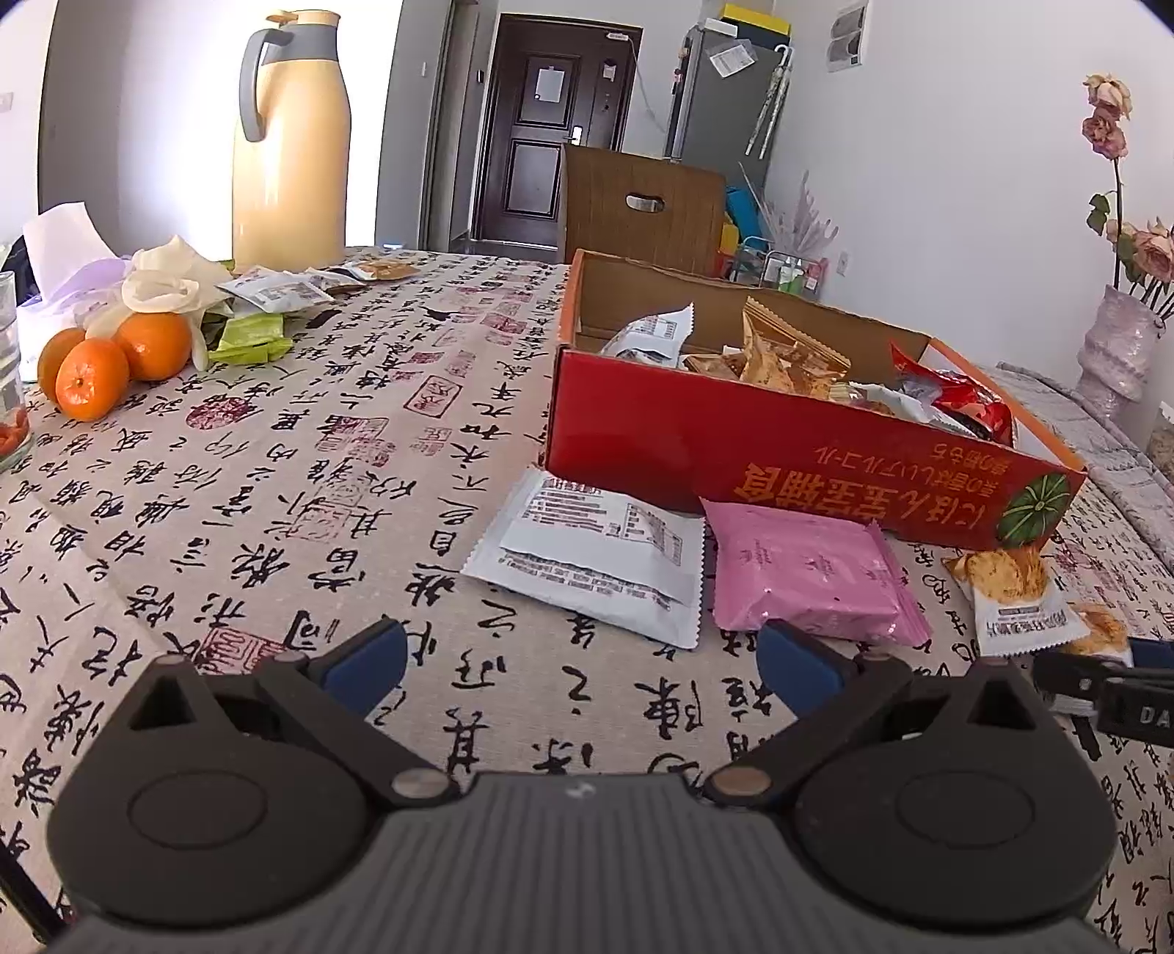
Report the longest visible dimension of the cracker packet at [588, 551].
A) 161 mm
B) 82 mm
B

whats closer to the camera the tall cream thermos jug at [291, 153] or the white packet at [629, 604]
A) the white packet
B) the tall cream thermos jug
A

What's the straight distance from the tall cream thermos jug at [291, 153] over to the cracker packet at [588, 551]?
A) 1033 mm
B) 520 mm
B

